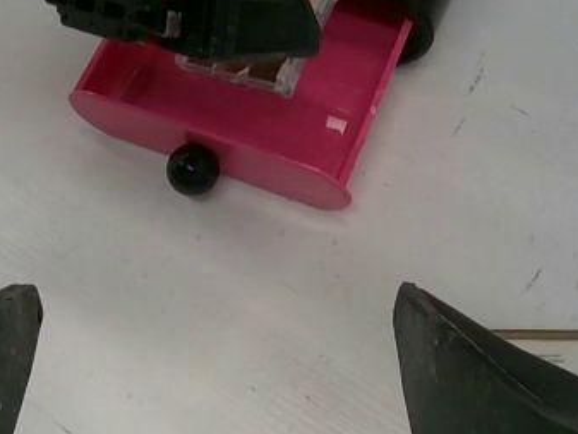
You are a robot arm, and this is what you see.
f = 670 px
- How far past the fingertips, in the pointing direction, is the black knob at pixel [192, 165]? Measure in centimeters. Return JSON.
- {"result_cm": 18}
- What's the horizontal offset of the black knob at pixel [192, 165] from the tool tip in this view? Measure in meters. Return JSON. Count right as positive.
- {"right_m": -0.02}
